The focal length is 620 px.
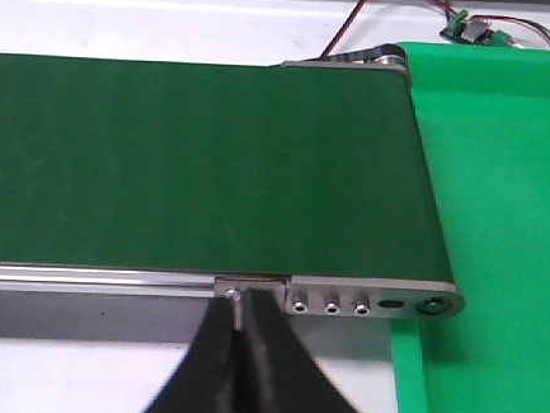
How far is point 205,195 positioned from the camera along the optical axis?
31.5 centimetres

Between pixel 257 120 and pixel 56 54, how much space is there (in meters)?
0.211

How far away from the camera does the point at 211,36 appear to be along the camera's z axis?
1.635 feet

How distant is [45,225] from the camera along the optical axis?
0.969 feet

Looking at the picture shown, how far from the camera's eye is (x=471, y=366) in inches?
13.40

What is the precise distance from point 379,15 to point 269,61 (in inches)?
4.47

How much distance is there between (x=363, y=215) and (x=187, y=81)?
0.134 meters

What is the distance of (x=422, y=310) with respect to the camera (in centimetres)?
30.0

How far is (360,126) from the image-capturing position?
1.155ft

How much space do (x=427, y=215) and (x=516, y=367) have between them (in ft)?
0.317

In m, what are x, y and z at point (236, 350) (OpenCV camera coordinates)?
(-0.006, 0.021, 0.092)

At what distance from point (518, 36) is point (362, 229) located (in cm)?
30.1

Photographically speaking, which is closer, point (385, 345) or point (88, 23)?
point (385, 345)

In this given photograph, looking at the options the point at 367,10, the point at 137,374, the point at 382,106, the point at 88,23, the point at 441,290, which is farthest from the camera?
the point at 367,10

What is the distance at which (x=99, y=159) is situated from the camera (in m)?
0.323

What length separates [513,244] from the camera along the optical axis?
1.282ft

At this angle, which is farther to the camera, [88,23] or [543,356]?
[88,23]

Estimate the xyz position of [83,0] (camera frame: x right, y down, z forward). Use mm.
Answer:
(-162, -174, 513)

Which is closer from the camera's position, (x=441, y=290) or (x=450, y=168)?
(x=441, y=290)

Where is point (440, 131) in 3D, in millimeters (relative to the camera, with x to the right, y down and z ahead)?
(116, -53, 448)

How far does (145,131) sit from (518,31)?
0.344 meters

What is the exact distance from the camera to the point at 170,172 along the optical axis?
322mm

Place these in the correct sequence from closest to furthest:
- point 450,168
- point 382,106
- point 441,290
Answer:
point 441,290 < point 382,106 < point 450,168
